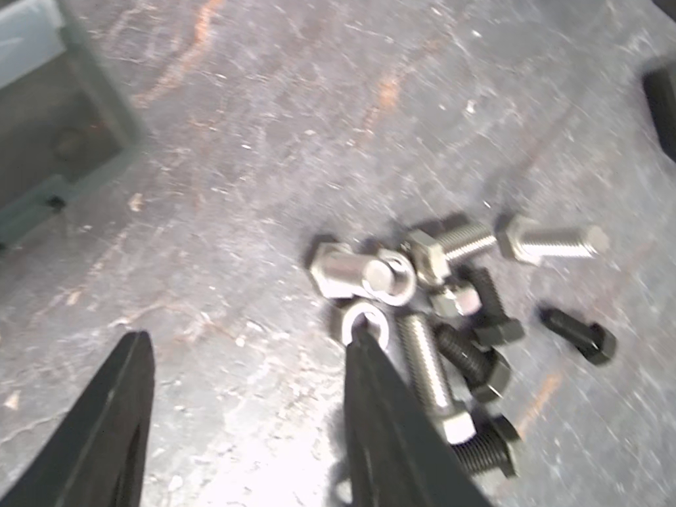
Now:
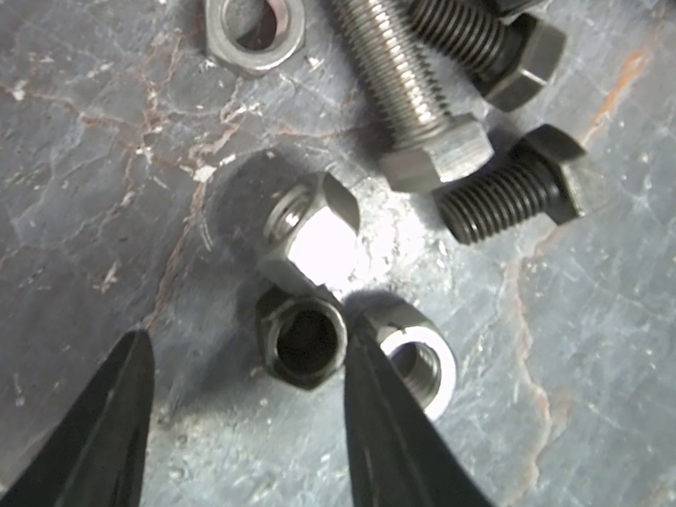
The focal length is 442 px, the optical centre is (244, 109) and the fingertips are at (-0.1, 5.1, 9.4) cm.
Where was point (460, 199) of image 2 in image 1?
[457, 450]
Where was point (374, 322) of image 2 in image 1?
out of view
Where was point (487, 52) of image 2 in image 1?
[471, 368]
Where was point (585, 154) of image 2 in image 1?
[520, 439]
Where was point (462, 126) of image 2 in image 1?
[460, 413]
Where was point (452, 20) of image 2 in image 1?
[456, 347]
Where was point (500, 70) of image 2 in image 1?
[478, 380]
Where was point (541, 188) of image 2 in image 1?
[497, 453]
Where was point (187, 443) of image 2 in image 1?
out of view
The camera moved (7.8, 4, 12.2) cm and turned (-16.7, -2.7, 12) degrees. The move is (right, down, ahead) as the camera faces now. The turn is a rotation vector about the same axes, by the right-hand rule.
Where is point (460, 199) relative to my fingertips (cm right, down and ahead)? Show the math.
In image 1: (457, 450)
Lens distortion: small, but non-square pixels can throw off triangulation
Depth ≈ 11.1 cm
Right of the camera ≈ 5.4 cm
Down from the camera ≈ 2.1 cm
From the fingertips = (right, down, depth) - fingertips = (5.4, 2.1, 11.1) - (-0.1, 5.1, 9.4) = (5.5, -3.0, 1.7) cm
Is that point where the fingertips would close? no
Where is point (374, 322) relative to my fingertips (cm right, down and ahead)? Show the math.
In image 1: out of view, so can't triangulate
Depth ≈ 11.2 cm
Right of the camera ≈ 3.3 cm
Down from the camera ≈ 5.1 cm
From the fingertips = (right, down, depth) - fingertips = (3.3, 5.1, 11.2) - (-0.1, 5.1, 9.4) = (3.4, 0.0, 1.8) cm
Is that point where the fingertips would close? no
